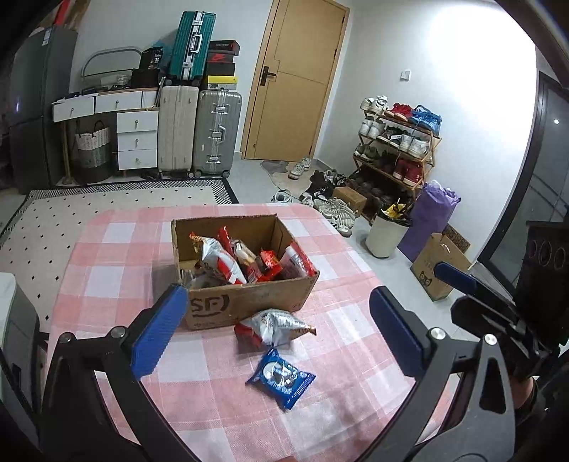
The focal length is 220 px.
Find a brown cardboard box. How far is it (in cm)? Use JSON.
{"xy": [352, 198], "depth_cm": 218.4}
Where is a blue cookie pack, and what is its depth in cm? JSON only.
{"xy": [287, 382], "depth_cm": 31.0}
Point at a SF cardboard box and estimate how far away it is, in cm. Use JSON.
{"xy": [214, 307], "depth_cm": 34.5}
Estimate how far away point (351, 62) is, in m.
2.519
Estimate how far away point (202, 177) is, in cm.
228.7
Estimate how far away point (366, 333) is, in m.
0.461
